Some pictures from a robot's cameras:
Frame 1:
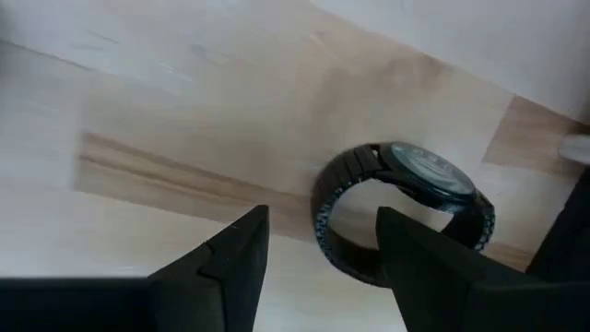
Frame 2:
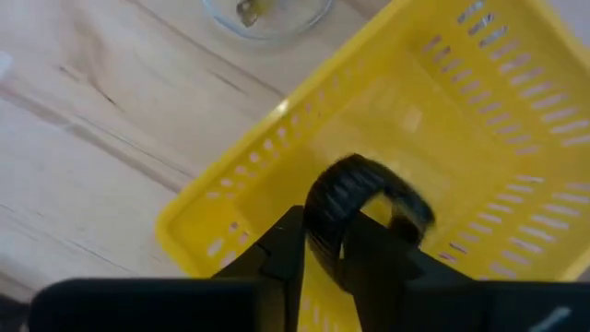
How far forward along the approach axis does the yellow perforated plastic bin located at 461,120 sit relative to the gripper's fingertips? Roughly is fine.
7 cm

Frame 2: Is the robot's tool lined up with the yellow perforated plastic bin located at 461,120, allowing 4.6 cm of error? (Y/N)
N

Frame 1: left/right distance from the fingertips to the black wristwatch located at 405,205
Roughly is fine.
4 cm to the right

